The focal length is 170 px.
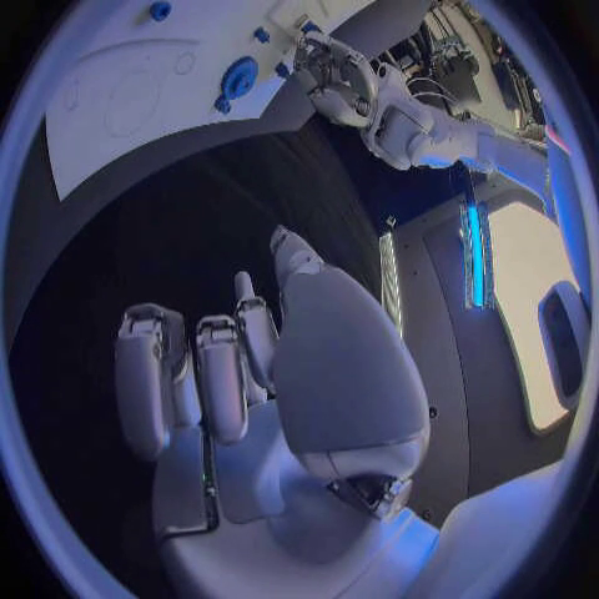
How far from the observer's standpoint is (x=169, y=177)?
204 millimetres

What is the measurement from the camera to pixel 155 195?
186 mm

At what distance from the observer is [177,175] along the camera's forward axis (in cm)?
21.6

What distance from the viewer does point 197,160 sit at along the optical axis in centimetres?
24.7

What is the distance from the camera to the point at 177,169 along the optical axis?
21.6 centimetres

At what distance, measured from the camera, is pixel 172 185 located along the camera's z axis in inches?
8.24
